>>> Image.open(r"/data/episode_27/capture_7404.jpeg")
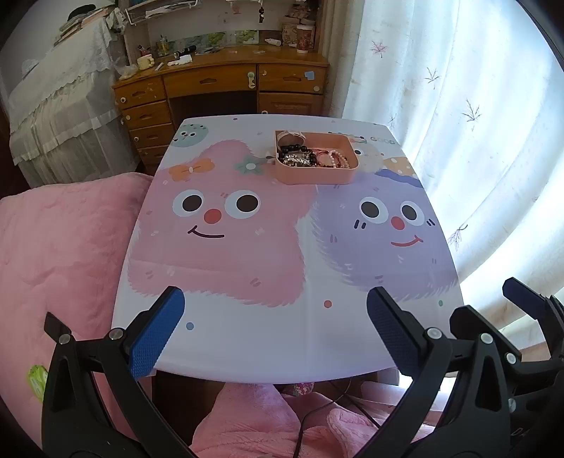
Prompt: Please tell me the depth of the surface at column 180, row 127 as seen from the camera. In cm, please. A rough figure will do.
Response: 58

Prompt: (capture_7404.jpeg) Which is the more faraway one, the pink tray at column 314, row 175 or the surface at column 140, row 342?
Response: pink tray at column 314, row 175

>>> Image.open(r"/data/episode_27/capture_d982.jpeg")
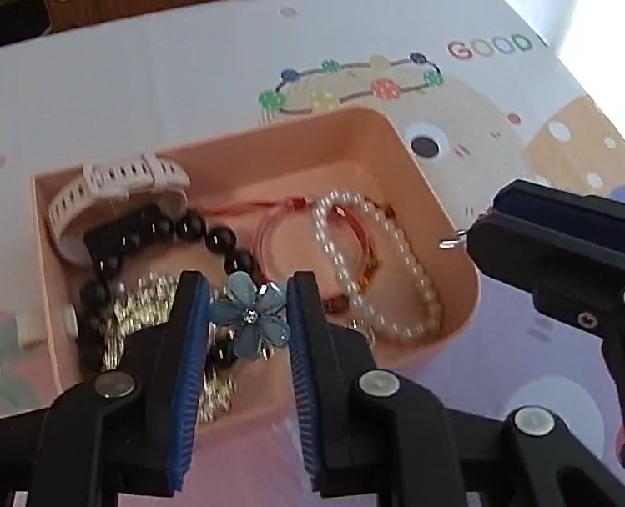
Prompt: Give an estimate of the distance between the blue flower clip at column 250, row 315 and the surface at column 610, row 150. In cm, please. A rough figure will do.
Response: 32

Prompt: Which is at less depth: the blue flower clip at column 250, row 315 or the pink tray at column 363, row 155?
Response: blue flower clip

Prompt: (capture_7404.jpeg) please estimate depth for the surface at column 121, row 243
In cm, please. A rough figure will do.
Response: 53

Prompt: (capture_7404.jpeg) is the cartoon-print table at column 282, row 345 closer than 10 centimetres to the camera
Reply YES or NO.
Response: NO

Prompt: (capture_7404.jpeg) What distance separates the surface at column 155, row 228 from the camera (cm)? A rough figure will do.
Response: 38

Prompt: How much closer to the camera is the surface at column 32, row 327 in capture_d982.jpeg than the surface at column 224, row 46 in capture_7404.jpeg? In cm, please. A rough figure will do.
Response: 83

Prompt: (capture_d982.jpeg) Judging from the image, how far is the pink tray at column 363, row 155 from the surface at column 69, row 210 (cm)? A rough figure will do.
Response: 16

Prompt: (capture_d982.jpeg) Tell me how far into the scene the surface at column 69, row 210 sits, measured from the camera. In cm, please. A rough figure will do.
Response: 20

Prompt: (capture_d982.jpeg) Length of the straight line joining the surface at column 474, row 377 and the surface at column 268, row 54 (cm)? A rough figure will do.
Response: 25

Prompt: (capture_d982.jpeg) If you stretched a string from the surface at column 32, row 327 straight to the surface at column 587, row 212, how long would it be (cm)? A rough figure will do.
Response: 24

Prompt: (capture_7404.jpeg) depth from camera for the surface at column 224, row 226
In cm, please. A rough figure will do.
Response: 39

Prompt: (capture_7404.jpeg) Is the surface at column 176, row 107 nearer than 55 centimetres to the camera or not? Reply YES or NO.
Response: NO

